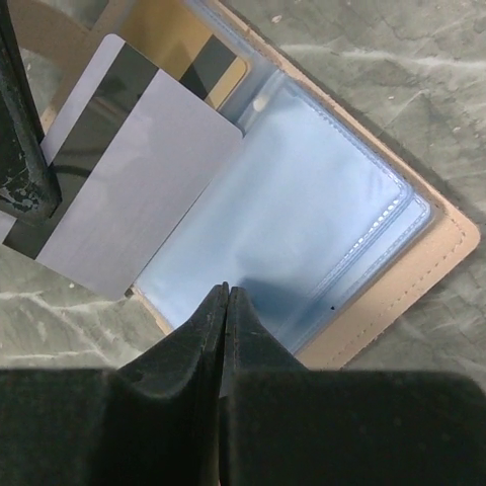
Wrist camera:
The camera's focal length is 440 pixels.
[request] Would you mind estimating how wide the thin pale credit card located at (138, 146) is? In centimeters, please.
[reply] 5.2
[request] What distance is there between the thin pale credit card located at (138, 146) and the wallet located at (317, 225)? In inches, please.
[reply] 2.6
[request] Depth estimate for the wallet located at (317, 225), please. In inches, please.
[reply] 5.5
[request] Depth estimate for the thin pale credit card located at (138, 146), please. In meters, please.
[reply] 0.150
